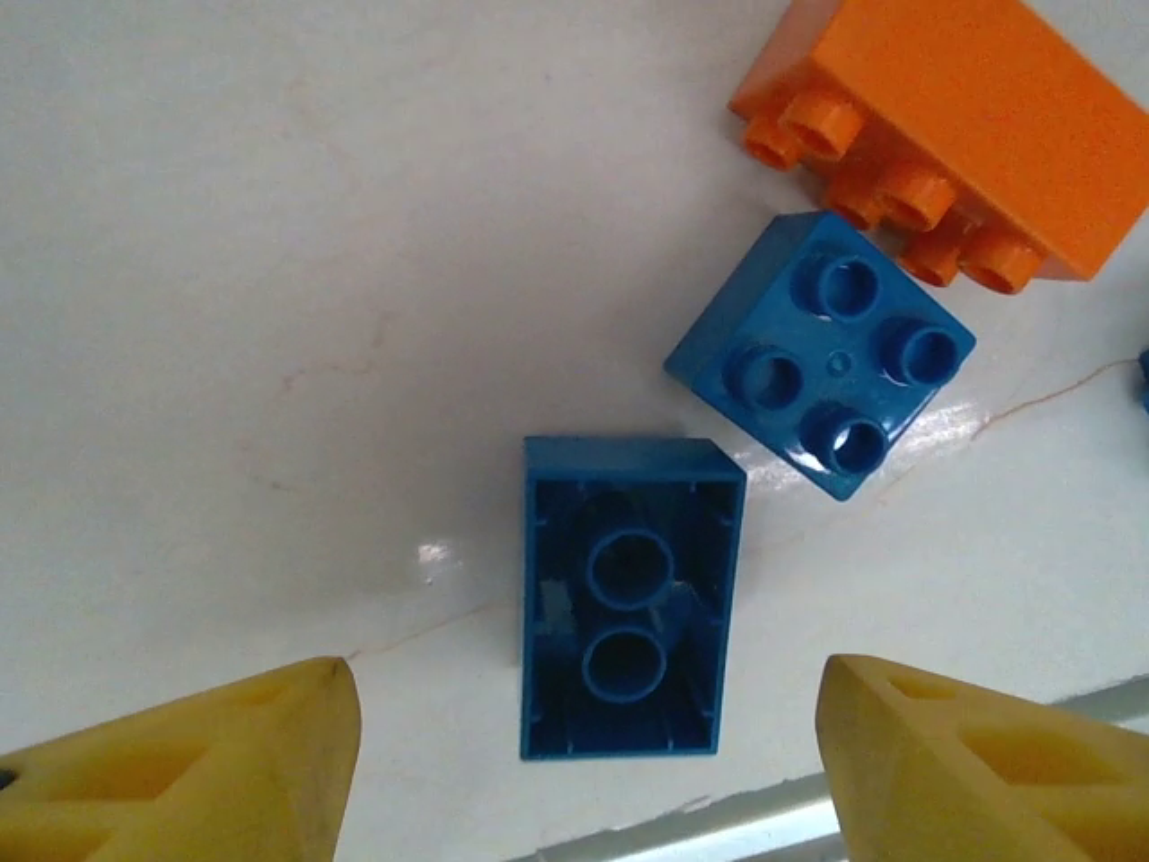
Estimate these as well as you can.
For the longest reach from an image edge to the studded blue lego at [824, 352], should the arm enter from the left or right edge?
left
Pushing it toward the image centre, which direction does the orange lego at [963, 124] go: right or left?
left
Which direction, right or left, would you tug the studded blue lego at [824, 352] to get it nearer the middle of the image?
left
